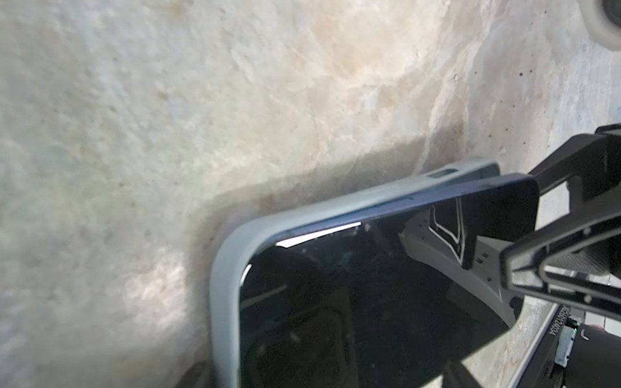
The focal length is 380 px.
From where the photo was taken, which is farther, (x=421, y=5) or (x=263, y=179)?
(x=421, y=5)

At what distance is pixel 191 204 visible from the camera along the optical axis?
0.090 metres

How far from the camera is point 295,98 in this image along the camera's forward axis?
10.5 centimetres

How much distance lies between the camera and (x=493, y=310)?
6.17 inches

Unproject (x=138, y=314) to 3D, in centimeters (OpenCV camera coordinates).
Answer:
(-3.8, 2.5, 8.7)

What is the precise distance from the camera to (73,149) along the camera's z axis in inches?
2.86

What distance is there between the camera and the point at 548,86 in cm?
25.8

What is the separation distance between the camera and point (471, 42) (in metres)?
0.170

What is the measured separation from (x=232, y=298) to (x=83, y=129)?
0.149 ft

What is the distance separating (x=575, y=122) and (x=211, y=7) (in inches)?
13.92

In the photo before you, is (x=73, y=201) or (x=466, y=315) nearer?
(x=73, y=201)

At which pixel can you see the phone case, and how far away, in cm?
[223,346], 9.3 cm

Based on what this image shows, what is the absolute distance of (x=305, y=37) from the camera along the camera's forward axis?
0.104 meters

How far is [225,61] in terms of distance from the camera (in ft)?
0.293

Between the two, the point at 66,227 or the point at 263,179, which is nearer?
the point at 66,227

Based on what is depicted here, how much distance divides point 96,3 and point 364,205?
79 millimetres

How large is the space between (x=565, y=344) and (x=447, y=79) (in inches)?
12.65

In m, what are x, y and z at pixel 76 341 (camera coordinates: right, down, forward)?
(-0.046, 0.027, 0.080)
